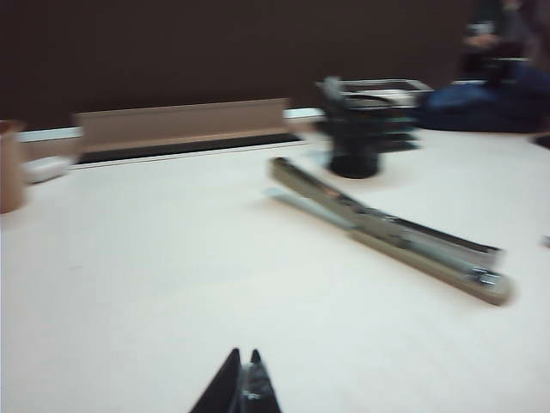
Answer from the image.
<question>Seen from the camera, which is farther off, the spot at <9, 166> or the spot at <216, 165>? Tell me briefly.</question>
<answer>The spot at <216, 165> is further.</answer>
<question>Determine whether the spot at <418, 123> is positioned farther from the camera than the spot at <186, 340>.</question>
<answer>Yes.</answer>
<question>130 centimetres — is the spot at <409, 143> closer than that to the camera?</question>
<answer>Yes.</answer>
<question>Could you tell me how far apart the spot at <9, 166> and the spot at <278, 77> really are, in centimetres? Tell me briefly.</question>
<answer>About 48.4 centimetres apart.</answer>
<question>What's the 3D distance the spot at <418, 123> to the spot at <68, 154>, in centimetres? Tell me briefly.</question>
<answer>About 62.9 centimetres.</answer>
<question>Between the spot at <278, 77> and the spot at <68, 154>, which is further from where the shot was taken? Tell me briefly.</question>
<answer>I think the spot at <278, 77>.</answer>
